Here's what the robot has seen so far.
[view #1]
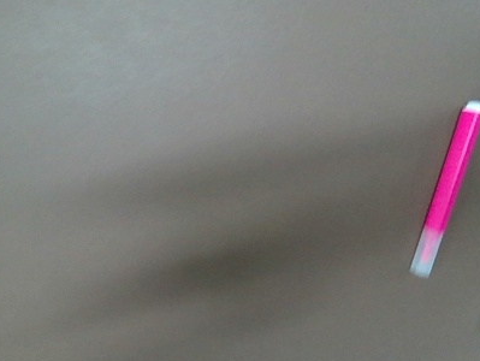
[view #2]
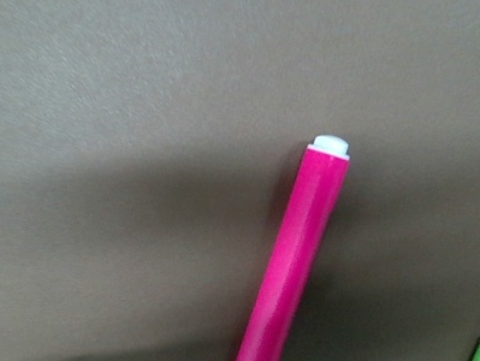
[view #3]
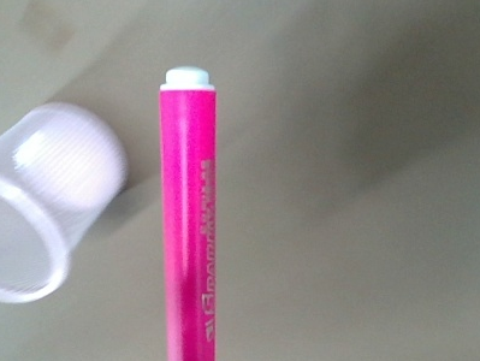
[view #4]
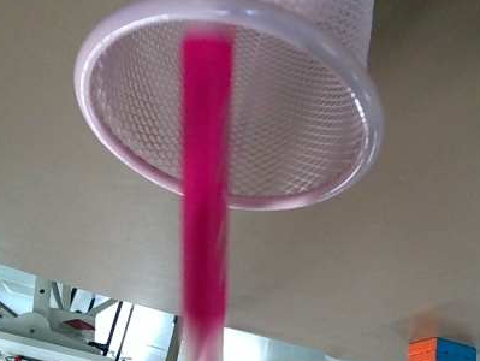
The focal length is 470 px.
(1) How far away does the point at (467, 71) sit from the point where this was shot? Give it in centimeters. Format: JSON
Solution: {"estimate_cm": 21.8}
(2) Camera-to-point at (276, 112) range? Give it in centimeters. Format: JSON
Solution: {"estimate_cm": 17.3}
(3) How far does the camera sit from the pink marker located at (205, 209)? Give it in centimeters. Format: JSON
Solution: {"estimate_cm": 13.2}
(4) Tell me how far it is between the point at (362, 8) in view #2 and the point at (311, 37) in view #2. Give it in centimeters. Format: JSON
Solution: {"estimate_cm": 1.8}
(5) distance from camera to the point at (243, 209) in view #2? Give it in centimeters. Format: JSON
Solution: {"estimate_cm": 16.1}
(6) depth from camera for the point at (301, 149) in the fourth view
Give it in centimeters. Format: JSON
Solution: {"estimate_cm": 17.0}
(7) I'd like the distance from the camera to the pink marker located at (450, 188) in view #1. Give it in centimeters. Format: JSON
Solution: {"estimate_cm": 34.2}
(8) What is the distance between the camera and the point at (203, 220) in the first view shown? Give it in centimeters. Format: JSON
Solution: {"estimate_cm": 33.3}
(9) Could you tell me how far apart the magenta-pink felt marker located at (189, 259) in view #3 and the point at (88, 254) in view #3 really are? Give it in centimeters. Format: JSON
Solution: {"estimate_cm": 25.9}
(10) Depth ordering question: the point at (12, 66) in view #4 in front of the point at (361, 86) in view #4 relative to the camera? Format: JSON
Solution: {"estimate": false}
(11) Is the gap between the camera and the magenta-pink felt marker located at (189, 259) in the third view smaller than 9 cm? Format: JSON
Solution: {"estimate": false}
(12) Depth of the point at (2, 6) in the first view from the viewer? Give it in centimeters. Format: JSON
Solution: {"estimate_cm": 29.0}
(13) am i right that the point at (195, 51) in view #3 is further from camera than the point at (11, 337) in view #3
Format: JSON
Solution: {"estimate": false}
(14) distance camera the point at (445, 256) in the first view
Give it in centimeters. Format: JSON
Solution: {"estimate_cm": 36.4}
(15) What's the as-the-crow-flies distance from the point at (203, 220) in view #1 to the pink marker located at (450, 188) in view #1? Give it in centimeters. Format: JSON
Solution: {"estimate_cm": 17.9}
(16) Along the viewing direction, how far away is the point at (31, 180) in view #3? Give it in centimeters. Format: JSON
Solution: {"estimate_cm": 24.2}
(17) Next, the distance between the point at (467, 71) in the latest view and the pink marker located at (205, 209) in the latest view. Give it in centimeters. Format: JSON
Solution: {"estimate_cm": 15.2}
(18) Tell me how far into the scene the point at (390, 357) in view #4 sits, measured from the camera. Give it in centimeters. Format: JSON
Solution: {"estimate_cm": 71.7}
